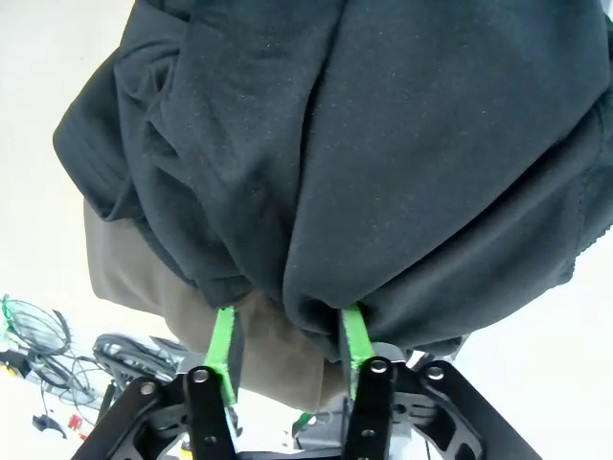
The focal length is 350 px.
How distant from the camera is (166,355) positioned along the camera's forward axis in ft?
2.40

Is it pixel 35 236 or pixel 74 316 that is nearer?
pixel 35 236

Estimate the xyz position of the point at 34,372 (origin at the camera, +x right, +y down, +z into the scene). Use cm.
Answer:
(-87.7, 42.8, 81.3)

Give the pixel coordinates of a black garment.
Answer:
(364, 144)

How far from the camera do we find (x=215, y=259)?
0.13 metres

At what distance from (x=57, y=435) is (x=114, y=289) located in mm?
1277

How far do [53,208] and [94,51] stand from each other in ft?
0.69

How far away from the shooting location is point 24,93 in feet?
0.90

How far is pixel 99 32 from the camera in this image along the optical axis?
0.823 ft

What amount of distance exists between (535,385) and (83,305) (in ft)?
2.81

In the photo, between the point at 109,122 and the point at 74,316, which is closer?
the point at 109,122

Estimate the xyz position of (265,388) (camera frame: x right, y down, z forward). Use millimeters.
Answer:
(-22, 79, 172)

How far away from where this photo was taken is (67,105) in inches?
11.42

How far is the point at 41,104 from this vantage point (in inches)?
11.25

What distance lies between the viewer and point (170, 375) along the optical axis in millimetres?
720

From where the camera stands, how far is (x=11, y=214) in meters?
0.36

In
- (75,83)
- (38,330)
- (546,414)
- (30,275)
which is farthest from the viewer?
(38,330)

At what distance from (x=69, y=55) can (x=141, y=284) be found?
27.8 centimetres
